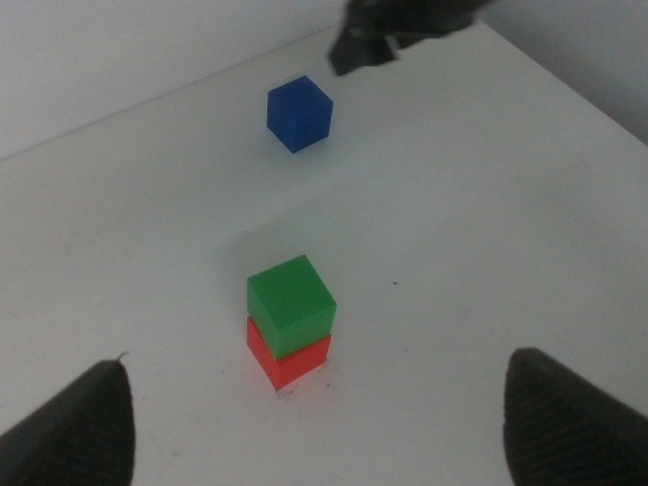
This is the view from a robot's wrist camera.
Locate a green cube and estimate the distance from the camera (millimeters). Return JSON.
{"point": [292, 300], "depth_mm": 437}
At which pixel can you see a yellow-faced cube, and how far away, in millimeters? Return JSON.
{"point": null, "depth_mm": null}
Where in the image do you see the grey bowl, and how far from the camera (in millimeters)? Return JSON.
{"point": null, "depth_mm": null}
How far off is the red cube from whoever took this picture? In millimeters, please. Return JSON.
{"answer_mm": 487}
